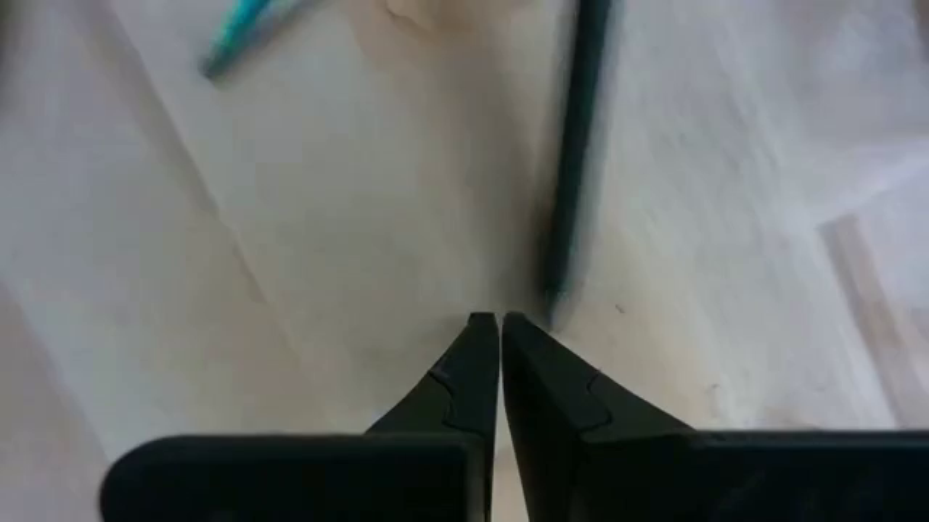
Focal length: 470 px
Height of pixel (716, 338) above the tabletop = 0 millimetres
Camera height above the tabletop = 111 millimetres
